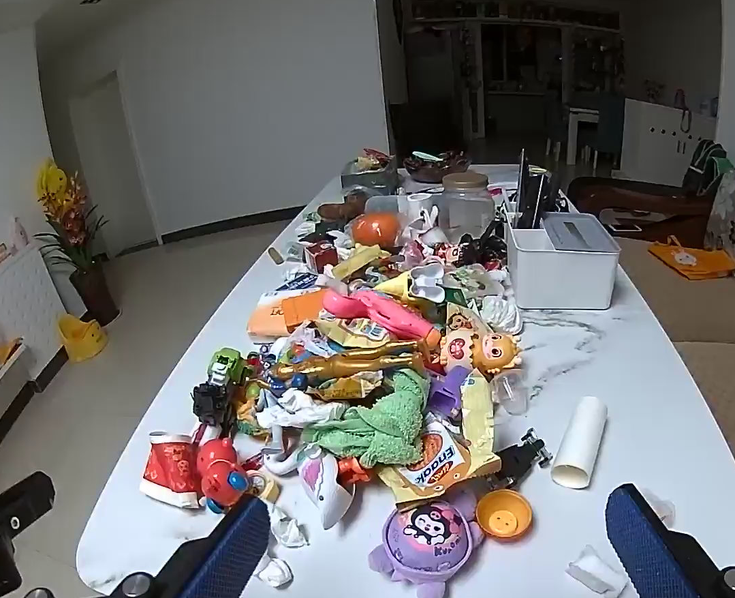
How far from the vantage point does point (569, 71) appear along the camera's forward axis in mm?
5380

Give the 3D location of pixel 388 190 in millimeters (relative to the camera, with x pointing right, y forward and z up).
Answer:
(54, 1213, 321)

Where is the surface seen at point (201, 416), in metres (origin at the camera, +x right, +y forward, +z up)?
(-0.205, 0.465, -0.132)

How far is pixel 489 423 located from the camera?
348 millimetres

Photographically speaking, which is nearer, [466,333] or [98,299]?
[466,333]

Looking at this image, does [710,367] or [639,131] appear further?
[639,131]

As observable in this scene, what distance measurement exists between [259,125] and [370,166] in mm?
2550

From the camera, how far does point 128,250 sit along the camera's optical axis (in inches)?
161.14

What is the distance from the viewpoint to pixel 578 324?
0.577 meters

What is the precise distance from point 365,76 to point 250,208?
5.133 feet

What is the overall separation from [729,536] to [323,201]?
1.321 metres

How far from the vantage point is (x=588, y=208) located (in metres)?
1.750

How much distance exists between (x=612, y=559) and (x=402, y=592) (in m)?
0.193

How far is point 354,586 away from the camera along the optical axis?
303mm

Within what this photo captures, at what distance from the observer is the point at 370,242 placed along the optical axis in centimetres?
85.8

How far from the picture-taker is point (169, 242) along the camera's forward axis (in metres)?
3.994

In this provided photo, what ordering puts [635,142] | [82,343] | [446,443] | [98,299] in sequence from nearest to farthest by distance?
[446,443] → [82,343] → [98,299] → [635,142]

